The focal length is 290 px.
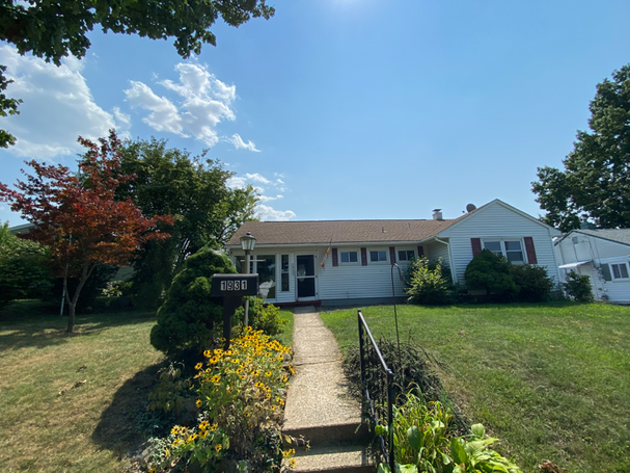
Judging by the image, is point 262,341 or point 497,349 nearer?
point 262,341

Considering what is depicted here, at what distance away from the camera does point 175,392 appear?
150 inches

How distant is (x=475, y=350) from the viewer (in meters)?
5.00

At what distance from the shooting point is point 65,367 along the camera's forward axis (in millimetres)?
5019

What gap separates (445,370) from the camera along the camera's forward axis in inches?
165

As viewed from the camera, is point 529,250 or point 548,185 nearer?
point 529,250

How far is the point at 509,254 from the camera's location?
1313 centimetres

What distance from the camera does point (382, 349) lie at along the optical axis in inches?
169

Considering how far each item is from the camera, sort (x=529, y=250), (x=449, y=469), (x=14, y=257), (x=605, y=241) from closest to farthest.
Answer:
1. (x=449, y=469)
2. (x=14, y=257)
3. (x=529, y=250)
4. (x=605, y=241)

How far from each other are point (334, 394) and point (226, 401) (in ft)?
5.41

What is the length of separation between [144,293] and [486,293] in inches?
577

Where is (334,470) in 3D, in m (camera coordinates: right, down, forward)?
(0.19, 2.15, 2.69)

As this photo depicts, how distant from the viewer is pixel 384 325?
23.2 feet

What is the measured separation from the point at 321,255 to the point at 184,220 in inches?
350

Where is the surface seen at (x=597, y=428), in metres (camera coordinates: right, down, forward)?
(2.96, 2.02, 3.00)

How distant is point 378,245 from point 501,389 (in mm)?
9829

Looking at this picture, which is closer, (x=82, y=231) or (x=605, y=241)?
(x=82, y=231)

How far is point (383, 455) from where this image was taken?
9.04ft

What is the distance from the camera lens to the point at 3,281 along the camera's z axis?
1029cm

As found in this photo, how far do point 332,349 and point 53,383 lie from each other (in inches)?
174

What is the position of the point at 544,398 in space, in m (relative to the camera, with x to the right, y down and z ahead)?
(2.80, 1.97, 3.50)

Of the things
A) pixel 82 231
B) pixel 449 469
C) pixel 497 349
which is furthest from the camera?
pixel 82 231

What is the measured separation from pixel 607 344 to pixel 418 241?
840 cm
